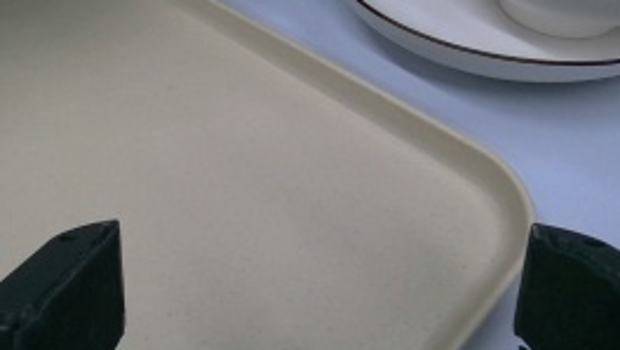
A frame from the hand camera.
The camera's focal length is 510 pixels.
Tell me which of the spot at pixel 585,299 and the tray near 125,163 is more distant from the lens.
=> the tray near 125,163
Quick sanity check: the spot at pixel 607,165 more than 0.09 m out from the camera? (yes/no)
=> yes
